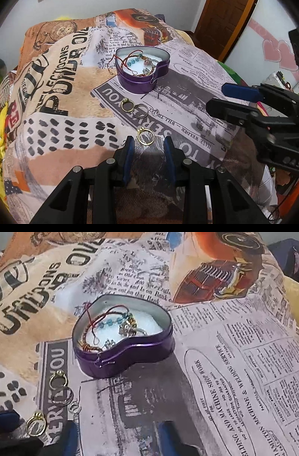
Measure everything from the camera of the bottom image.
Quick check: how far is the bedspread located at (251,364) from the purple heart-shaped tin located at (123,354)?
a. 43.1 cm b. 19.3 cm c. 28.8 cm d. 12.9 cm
d
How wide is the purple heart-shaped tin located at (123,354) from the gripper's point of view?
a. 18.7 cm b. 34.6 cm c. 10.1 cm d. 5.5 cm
c
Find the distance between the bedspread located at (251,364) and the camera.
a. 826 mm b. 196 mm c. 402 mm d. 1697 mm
b
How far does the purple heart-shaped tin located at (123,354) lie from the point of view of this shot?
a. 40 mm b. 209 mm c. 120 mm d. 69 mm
b
